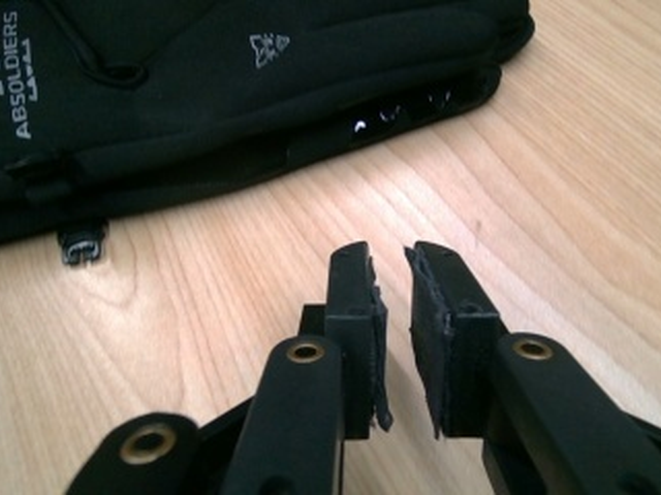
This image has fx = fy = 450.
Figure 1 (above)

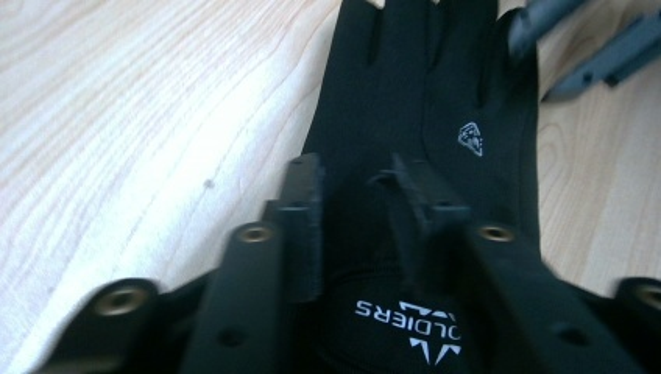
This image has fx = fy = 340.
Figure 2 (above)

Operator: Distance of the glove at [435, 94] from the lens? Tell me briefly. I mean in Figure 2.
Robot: I'd estimate 16 centimeters.
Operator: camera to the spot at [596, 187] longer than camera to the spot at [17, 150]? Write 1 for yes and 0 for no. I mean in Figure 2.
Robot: 1
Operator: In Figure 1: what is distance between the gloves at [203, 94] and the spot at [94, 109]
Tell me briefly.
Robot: They're about 3 centimeters apart.
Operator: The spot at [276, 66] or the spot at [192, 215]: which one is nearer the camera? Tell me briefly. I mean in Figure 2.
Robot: The spot at [192, 215] sits closer.
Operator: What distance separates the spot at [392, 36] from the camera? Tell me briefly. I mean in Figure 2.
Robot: About 16 centimeters.
